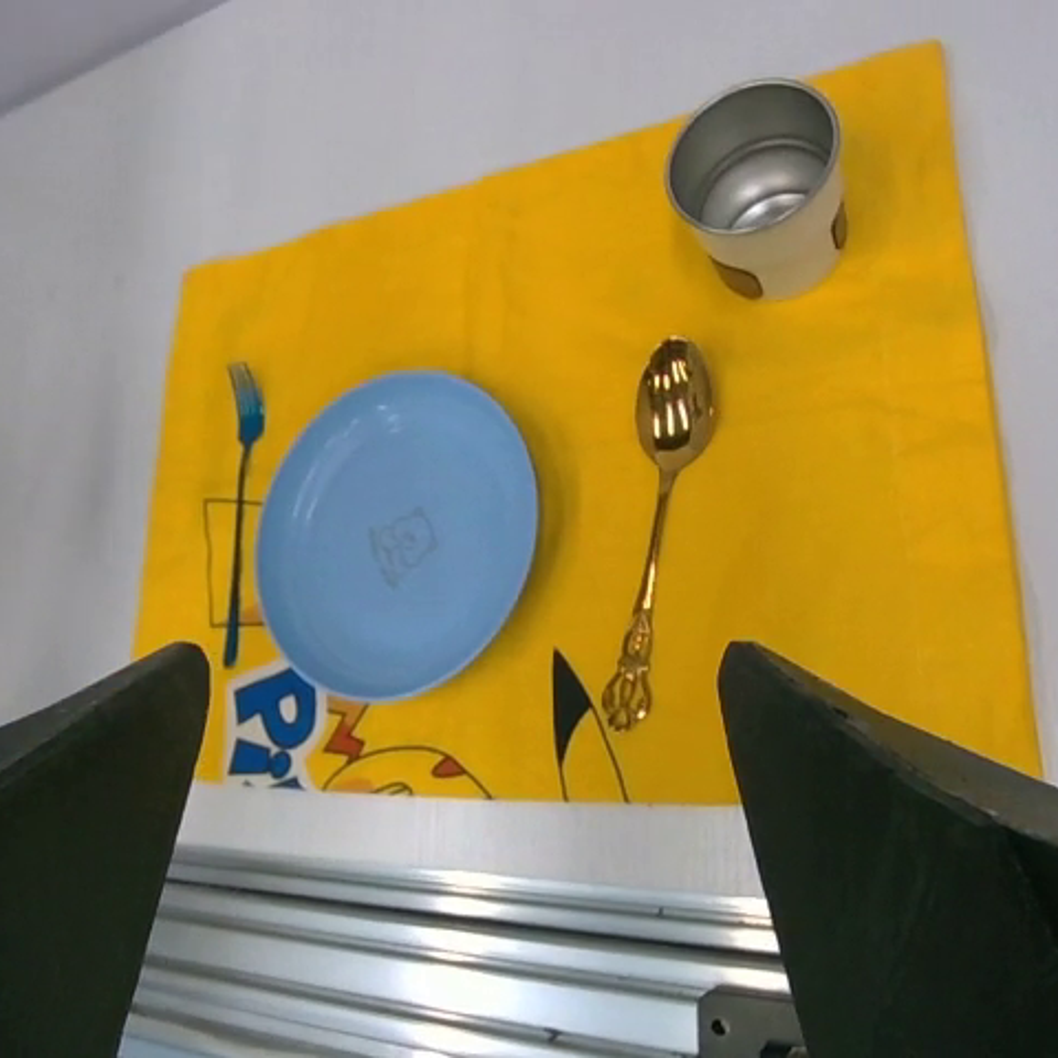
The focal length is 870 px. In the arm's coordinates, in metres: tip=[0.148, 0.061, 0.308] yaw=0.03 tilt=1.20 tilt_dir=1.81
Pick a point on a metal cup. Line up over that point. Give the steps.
Metal cup: pixel (754, 181)
Where the gripper would land: (770, 733)
Gap right in the picture ≈ 0.022 m
Gap up in the picture ≈ 0.271 m
Picture right, in the arm's axes = (cos(yaw), sin(yaw)) = (cos(0.03), sin(0.03)) = (1.000, 0.030)
Picture up, in the arm's axes = (-sin(yaw), cos(yaw)) = (-0.030, 1.000)
Move = gap right × picture right + gap up × picture up = 0.022 × (1.000, 0.030) + 0.271 × (-0.030, 1.000) = (0.014, 0.272) m
Target = tip + move = (0.148, 0.061) + (0.014, 0.272) = (0.162, 0.333) m
Distance to move = √(0.014² + 0.272²) = 0.272 m
Lined up before the move (within 0.02 m)? 0.272 ≥ 0.02, so no
